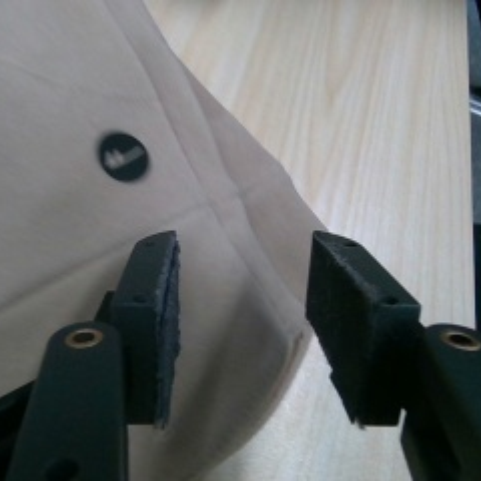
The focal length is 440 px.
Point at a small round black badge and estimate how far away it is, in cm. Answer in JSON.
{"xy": [123, 153], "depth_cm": 15.1}
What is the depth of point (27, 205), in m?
0.128
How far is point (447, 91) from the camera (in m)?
0.209
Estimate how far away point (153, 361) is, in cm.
7.4
